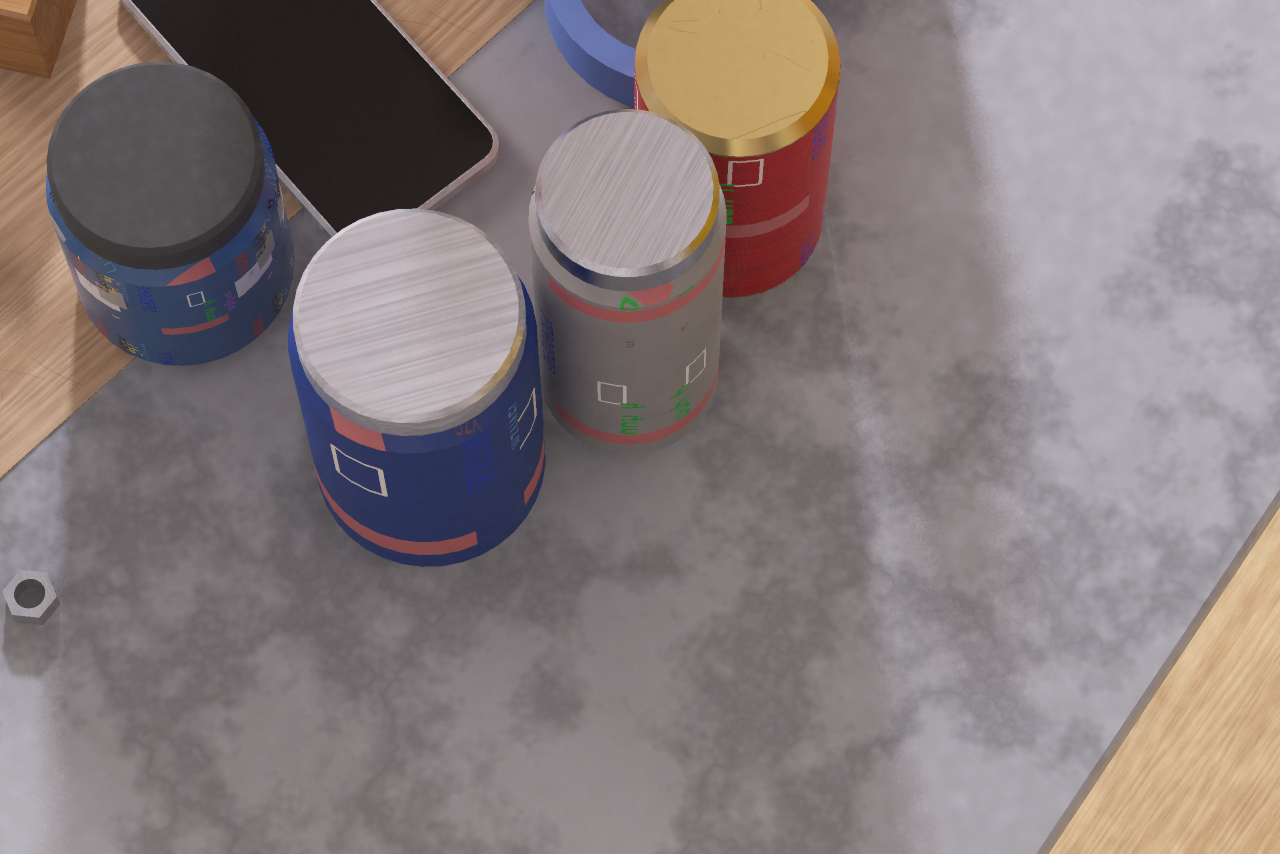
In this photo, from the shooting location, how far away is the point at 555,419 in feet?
4.083

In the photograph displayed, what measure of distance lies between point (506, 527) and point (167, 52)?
22.1 centimetres

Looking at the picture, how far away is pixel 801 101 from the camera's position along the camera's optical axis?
3.782 ft

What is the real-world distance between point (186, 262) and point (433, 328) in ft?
0.351

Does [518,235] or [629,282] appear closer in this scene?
[629,282]

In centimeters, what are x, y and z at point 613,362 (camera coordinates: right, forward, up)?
(-0.8, 115.7, 2.1)

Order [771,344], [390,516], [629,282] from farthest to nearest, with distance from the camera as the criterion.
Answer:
[771,344], [390,516], [629,282]

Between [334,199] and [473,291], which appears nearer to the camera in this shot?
[473,291]

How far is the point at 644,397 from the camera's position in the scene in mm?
1186

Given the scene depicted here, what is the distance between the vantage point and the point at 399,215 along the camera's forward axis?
3.693 ft

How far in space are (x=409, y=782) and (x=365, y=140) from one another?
23.2 cm

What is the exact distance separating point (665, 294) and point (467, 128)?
0.608 ft

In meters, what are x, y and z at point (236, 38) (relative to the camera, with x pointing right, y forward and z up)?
(-0.143, 1.287, 0.138)

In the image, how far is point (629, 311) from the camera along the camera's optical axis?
111.8 centimetres

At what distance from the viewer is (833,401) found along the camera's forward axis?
4.091 ft

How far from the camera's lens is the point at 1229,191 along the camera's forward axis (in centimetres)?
127.6

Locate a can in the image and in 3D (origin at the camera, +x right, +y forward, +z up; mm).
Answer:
(750, 119), at (35, 1150, 98)

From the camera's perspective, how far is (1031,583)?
1223 millimetres
